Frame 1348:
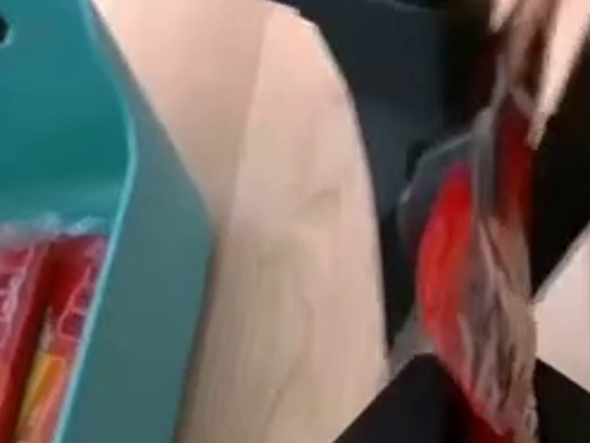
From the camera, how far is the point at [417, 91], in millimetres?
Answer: 115 millimeters
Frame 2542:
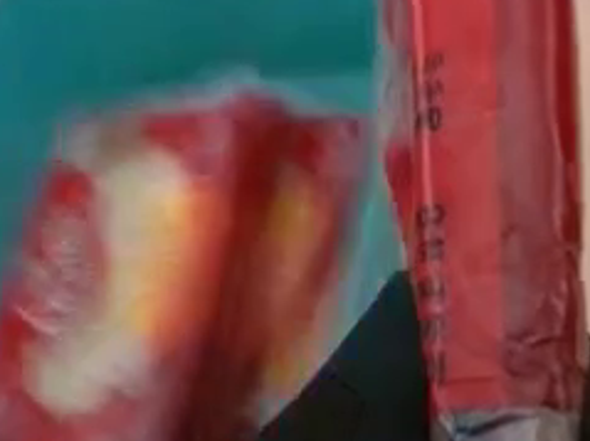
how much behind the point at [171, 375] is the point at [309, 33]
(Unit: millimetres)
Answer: 85 millimeters
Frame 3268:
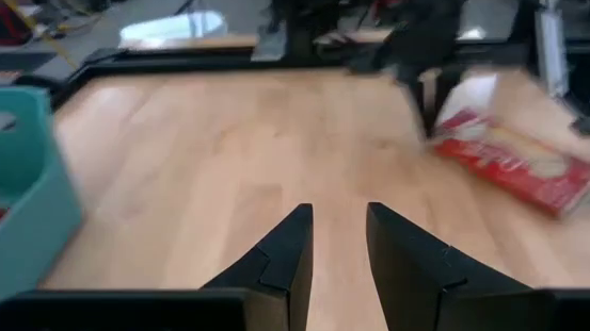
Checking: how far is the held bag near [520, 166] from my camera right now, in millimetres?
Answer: 347 millimeters
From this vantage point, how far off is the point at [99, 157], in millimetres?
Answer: 427 millimeters
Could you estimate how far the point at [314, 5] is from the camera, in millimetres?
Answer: 539 millimeters
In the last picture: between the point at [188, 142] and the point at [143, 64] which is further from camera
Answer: The point at [143, 64]
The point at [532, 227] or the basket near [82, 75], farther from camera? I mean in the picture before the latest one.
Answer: The basket near [82, 75]
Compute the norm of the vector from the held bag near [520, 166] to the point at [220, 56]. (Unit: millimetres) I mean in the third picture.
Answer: 485 millimeters
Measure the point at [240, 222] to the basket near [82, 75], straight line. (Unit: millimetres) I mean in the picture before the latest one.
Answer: 127 millimeters
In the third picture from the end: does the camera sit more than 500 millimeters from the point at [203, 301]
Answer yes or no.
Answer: No
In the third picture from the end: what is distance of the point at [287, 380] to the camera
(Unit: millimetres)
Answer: 275 millimeters
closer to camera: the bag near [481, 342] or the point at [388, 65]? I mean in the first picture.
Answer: The bag near [481, 342]
